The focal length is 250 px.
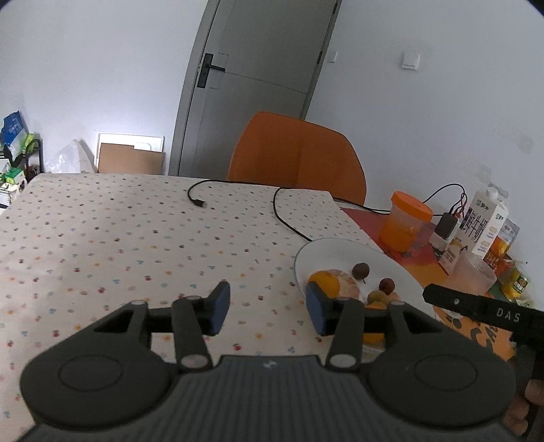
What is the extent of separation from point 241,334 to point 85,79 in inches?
68.89

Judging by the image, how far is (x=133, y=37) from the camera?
3.439 feet

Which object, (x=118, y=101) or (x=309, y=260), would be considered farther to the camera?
(x=118, y=101)

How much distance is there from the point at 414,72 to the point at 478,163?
1.727ft

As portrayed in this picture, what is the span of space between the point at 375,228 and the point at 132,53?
1.624m

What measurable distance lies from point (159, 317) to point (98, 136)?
1.728 metres

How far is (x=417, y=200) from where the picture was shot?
503 millimetres

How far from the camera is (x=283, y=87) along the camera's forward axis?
61.08 inches

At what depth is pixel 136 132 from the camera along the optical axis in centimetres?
140.1

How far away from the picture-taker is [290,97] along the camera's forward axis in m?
1.603

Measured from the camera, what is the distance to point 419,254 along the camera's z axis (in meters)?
0.521

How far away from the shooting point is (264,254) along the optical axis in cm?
35.4

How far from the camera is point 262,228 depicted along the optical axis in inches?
16.36

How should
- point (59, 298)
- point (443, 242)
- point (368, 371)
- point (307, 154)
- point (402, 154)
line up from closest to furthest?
1. point (368, 371)
2. point (59, 298)
3. point (443, 242)
4. point (307, 154)
5. point (402, 154)

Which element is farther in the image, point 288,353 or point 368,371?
point 288,353

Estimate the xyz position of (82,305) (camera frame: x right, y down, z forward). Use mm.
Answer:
(-187, 78, 192)

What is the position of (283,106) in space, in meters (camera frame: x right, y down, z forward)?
(0.090, -0.844, 1.632)

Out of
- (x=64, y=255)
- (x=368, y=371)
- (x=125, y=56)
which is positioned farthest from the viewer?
(x=125, y=56)

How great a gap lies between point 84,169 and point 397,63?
179.7 centimetres

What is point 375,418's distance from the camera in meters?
0.038

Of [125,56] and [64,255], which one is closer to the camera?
[64,255]

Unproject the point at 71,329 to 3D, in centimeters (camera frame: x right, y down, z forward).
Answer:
(-18.4, 9.4, 16.5)

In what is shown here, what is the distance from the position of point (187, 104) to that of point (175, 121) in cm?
13.6
